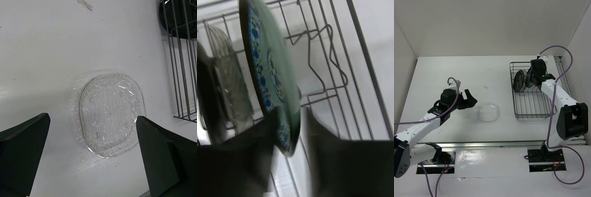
**gripper to the black plate at pixel 198,84: go left or go right?**
left

**how far till the fingertips are even with the black plate at pixel 198,84
Measure in mm. Leave out the unit.**
17

